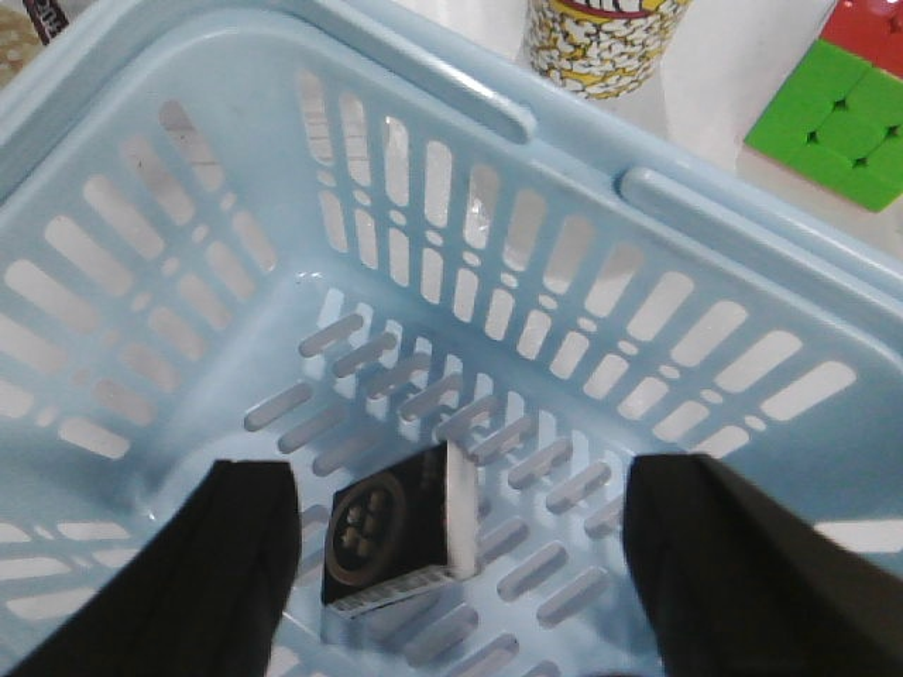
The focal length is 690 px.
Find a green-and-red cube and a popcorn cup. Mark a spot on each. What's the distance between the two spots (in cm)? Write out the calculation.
Green-and-red cube: at (833, 99), depth ≈ 36.3 cm
Popcorn cup: at (607, 34), depth ≈ 38.0 cm
Gap across the image ≈ 12.0 cm
Depth gap = 38.0 - 36.3 = 1.7 cm
Straight-line distance = sqrt(gap across the image^2 + depth gap^2) = sqrt(12.0^2 + 1.7^2) = 12.1 cm
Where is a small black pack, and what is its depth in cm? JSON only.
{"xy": [391, 529], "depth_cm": 27.4}
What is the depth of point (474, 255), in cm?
29.4
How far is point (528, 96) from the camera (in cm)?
21.5
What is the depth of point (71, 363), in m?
0.269
